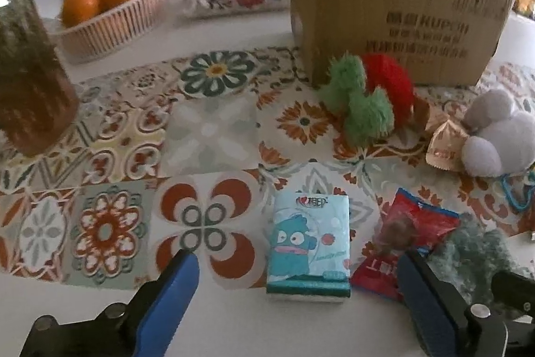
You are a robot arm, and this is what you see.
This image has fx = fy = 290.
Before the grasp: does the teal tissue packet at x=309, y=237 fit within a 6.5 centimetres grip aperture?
Yes.

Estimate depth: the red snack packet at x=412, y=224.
18.8 centimetres.

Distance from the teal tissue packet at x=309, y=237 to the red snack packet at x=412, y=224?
7.4 centimetres.

